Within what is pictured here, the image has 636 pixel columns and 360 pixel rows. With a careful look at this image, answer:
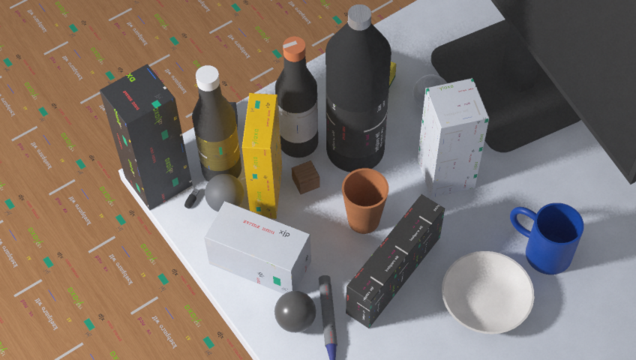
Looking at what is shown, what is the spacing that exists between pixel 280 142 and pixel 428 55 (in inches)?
11.54

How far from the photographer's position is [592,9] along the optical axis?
142.1 cm

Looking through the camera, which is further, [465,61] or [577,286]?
[465,61]

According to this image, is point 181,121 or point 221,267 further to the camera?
point 181,121

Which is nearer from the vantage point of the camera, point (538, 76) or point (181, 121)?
point (538, 76)

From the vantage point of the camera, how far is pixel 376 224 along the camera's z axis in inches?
63.43

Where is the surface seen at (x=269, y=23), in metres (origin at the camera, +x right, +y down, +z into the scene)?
(-0.119, -0.384, 2.762)

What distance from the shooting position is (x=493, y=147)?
1.69 metres

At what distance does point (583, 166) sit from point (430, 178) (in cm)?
24.0

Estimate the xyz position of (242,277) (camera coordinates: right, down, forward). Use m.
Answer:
(-0.106, 0.137, 1.585)

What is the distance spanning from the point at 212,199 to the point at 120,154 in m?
0.15

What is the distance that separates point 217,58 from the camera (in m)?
2.71

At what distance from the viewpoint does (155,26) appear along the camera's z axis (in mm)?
2761

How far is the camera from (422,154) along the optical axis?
1.65m

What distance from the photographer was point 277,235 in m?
1.53

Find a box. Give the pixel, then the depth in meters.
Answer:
(394,261), 1.502 meters

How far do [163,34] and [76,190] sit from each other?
18.55 inches

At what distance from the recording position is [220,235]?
1532mm
